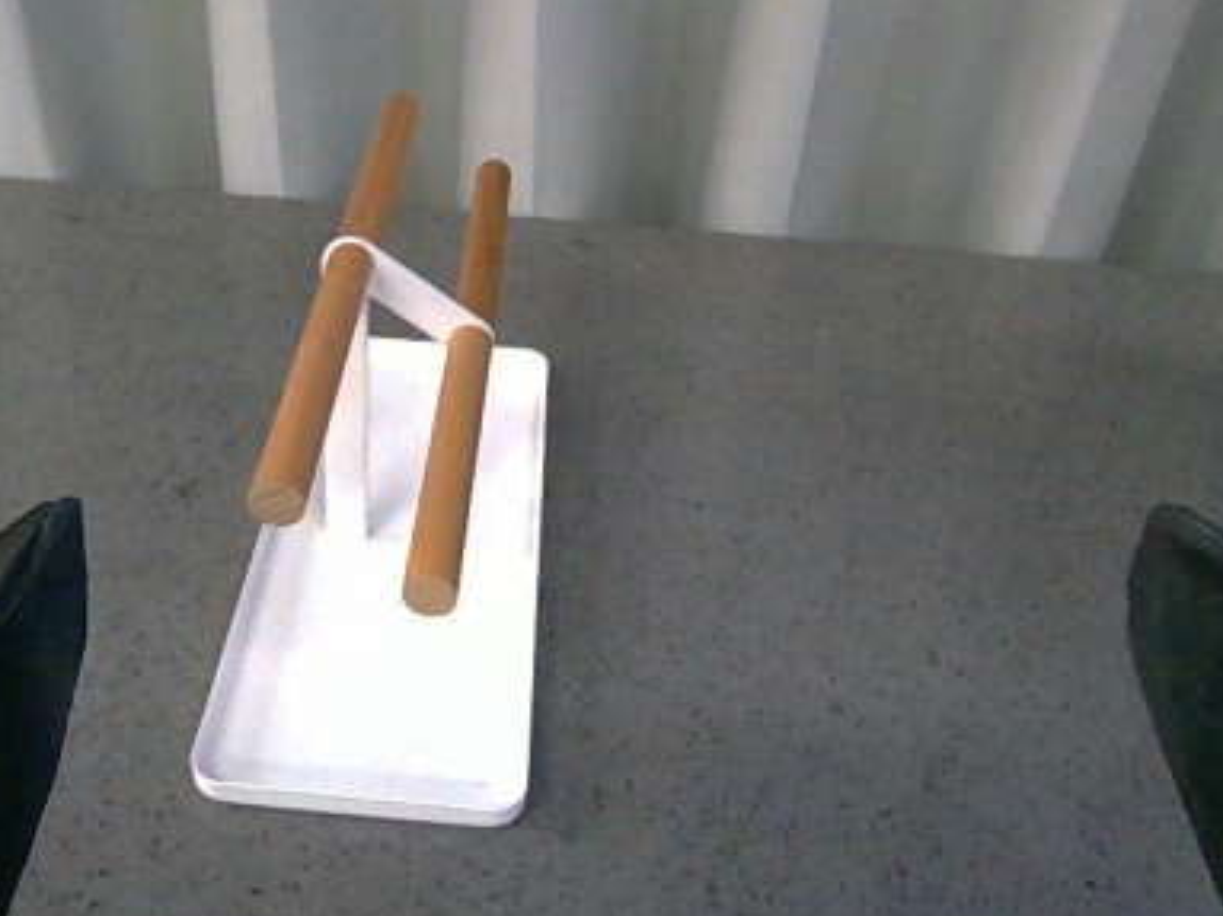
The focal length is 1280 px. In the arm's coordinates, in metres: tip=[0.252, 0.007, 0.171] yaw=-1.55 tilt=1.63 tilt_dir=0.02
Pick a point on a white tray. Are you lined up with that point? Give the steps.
White tray: pixel (359, 706)
Where the gripper would land, going straight down: below the picture
Gap right in the picture ≈ -0.041 m
Gap up in the picture ≈ 0.236 m
Picture right, in the arm's axes = (cos(yaw), sin(yaw)) = (cos(-1.55), sin(-1.55)) = (0.021, -1.000)
Picture up, in the arm's axes = (-sin(yaw), cos(yaw)) = (1.000, 0.021)
Move = gap right × picture right + gap up × picture up = -0.041 × (0.021, -1.000) + 0.236 × (1.000, 0.021) = (0.235, 0.046) m
New position = tip + move = (0.252, 0.007) + (0.235, 0.046) = (0.487, 0.053) m
Distance to move = √(0.235² + 0.046²) = 0.239 m
Lined up (within 0.02 m)? 0.239 ≥ 0.02, so no
